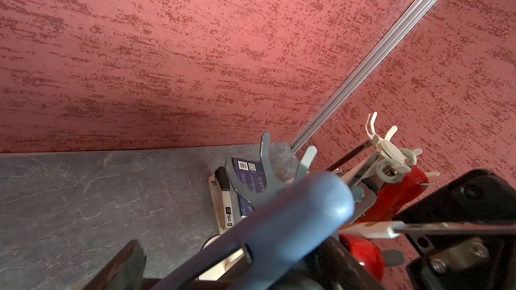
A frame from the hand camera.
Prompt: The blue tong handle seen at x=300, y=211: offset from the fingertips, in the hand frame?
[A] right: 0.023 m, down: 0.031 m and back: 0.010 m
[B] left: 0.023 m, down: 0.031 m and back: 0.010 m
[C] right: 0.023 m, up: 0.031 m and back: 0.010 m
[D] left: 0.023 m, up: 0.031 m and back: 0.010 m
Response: C

